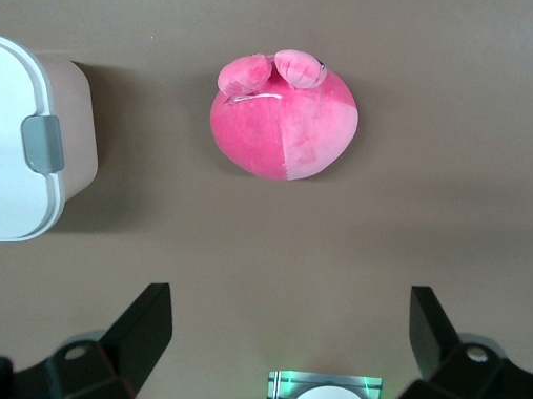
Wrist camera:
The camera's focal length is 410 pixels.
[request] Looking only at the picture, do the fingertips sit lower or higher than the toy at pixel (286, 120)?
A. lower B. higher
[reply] A. lower
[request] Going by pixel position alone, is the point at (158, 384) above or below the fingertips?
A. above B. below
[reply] B. below
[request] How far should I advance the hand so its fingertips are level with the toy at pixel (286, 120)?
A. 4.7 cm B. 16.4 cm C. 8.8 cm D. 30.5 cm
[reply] D. 30.5 cm
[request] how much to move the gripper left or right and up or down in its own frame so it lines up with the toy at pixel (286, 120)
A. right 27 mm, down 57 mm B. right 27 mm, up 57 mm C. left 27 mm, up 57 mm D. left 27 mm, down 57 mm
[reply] C. left 27 mm, up 57 mm
